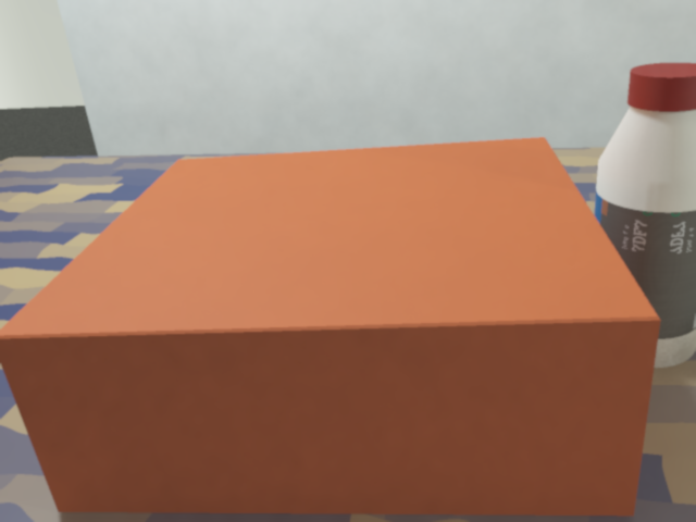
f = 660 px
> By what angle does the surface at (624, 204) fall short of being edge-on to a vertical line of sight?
1 degree.
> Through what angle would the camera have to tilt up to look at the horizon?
26 degrees.
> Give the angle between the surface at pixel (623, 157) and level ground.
66 degrees.
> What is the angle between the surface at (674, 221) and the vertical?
0 degrees.
